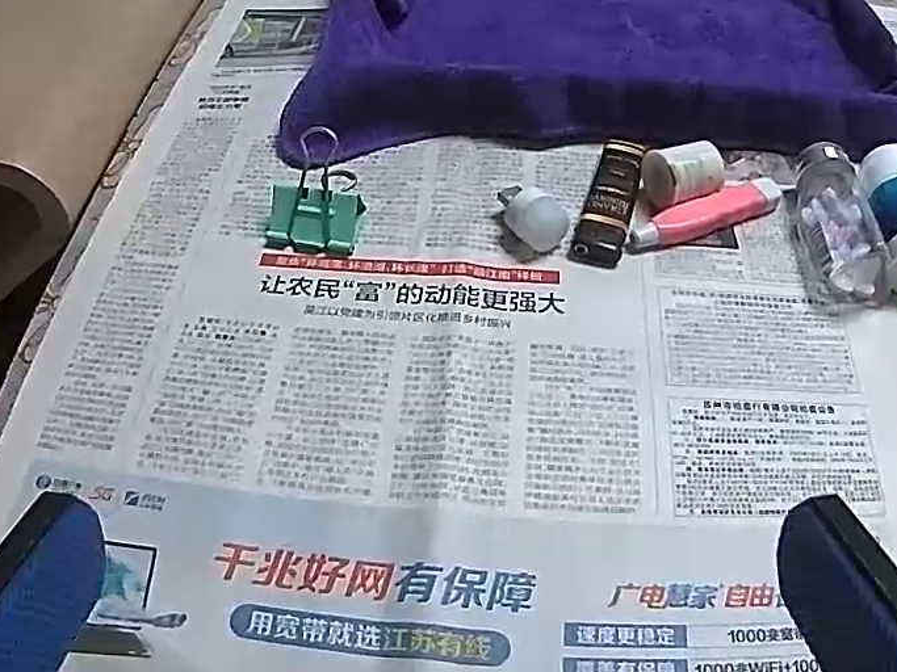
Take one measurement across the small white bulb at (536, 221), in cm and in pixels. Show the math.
Physical size ≈ 3.7 cm
Edge pixels: (499, 191), (562, 242)
Size in pixels = √((562 − 499)² + (242 − 191)²) = 81 px
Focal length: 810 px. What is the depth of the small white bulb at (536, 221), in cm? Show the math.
Depth = focal length × physical size / size in pixels = 810 × 3.7 / 81 = 37.0 cm
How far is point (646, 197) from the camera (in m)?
0.385
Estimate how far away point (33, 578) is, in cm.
8.6
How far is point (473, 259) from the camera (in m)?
0.360
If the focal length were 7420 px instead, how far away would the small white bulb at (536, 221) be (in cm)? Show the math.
Depth = focal length × physical size / size in pixels = 7420 × 3.7 / 81 = 338.9 cm
